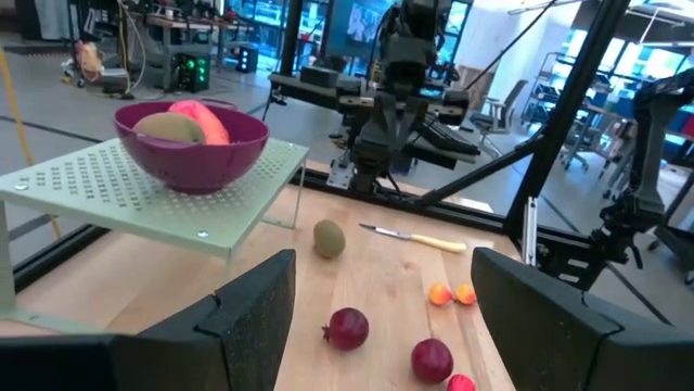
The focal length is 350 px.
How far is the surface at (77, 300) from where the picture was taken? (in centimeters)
Roughly 39.8 centimeters from the viewpoint.
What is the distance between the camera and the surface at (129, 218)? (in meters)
Its depth is about 0.307 meters.
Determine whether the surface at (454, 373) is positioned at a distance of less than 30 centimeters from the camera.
No.
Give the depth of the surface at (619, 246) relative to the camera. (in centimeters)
Roughly 79.9 centimeters from the viewpoint.
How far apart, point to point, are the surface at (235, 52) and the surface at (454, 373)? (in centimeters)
Somewhere around 583.7 centimeters.
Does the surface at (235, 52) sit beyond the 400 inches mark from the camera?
No.
